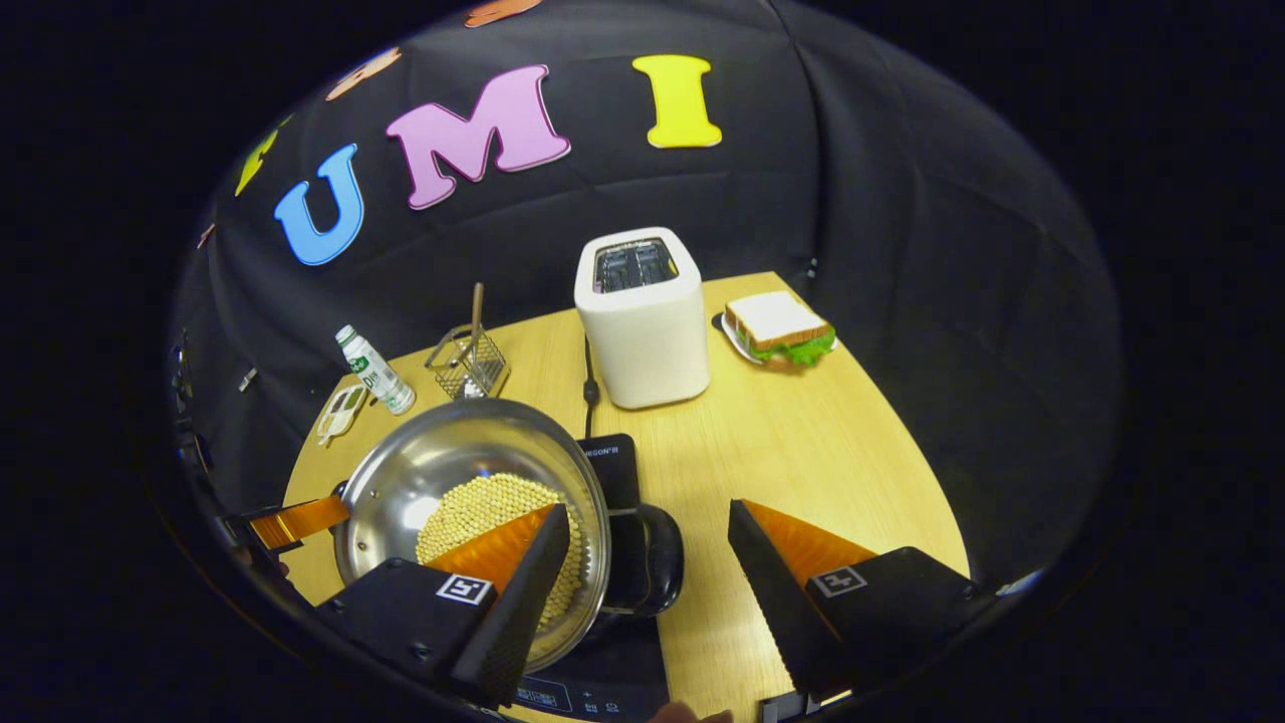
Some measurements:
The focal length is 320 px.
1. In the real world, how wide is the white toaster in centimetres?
11.7 centimeters
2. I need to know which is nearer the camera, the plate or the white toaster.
the white toaster
